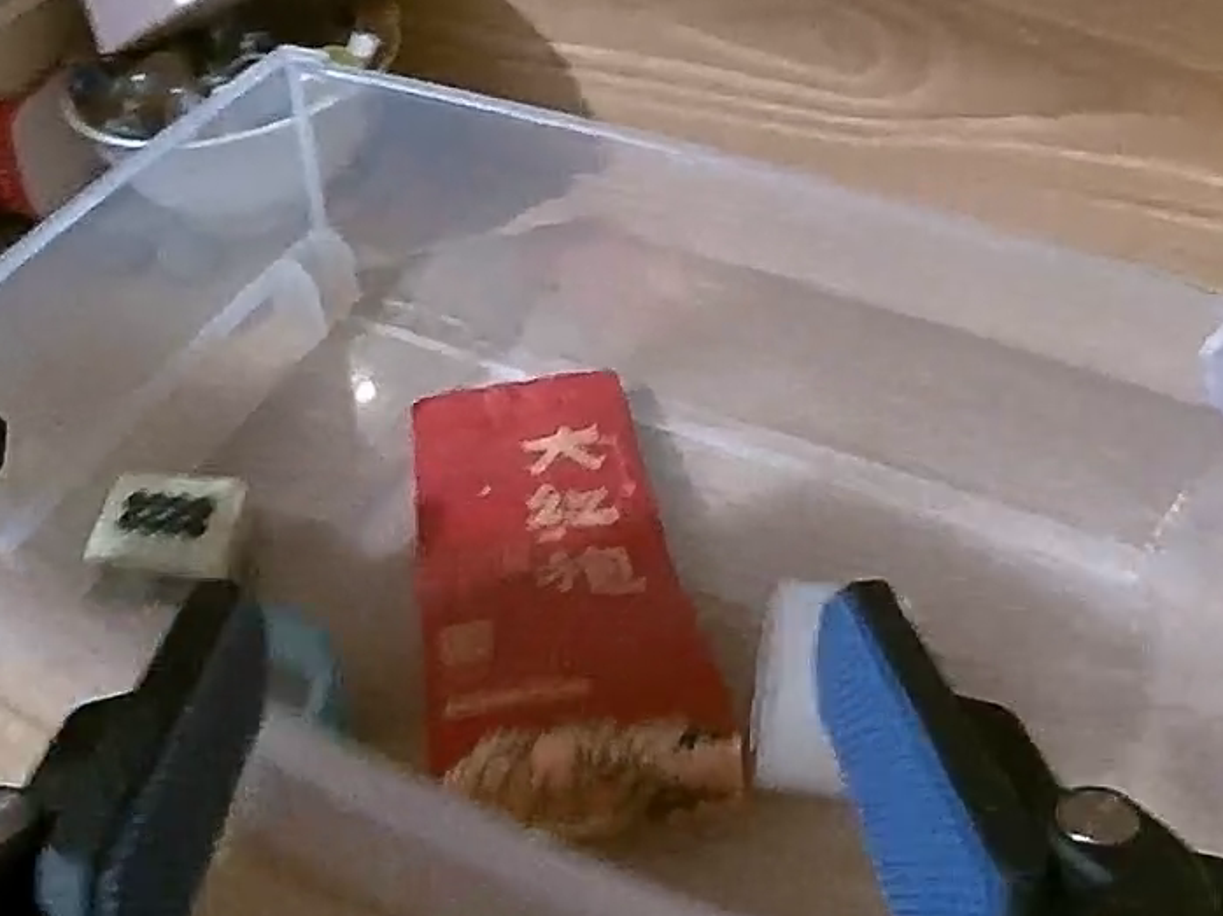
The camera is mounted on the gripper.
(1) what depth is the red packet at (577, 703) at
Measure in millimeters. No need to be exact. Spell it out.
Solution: One hundred eighty-four millimetres.
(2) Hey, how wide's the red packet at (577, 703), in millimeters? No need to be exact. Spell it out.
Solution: Fifty-four millimetres.
